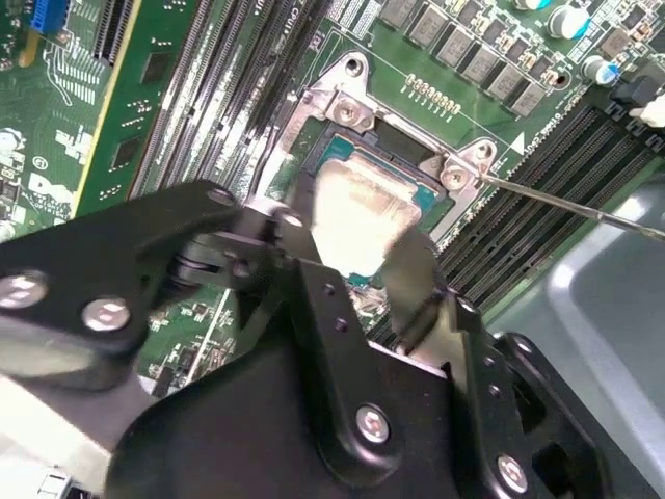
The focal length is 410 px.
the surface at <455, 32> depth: 12.3 centimetres
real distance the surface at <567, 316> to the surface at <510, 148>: 7.3 centimetres
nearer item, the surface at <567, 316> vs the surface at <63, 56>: the surface at <63, 56>
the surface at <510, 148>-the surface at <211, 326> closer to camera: the surface at <510, 148>
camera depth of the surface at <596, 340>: 15.1 centimetres
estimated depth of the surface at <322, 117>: 14.0 centimetres
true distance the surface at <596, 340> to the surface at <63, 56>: 20.9 centimetres
